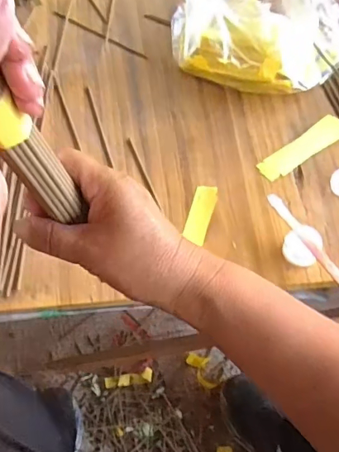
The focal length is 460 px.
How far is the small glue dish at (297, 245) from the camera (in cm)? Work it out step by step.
Edge pixels: (303, 225), (302, 268)
Actual size ≈ 4.4 cm
Size in the image = √((303 - 302)² + (268 - 225)²) = 43 px
Distance = focal length · actual size / size in the image = 460 · 4.4 / 43 = 47.1 cm
